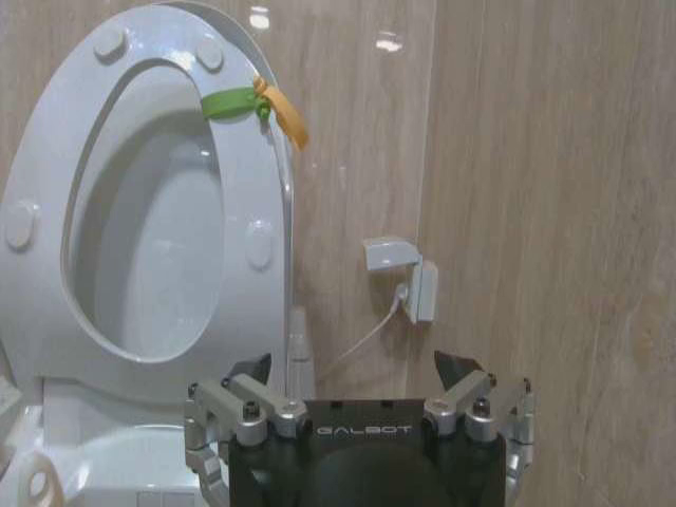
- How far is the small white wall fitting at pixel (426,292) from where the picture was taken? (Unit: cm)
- 72.8 cm
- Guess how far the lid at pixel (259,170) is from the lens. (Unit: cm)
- 43.9 cm
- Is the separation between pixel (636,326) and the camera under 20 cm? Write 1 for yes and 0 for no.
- 0
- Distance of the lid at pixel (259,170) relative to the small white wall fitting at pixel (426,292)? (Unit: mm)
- 429 mm
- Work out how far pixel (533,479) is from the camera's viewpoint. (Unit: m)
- 0.410 m
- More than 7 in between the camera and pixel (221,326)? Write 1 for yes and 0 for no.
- 1
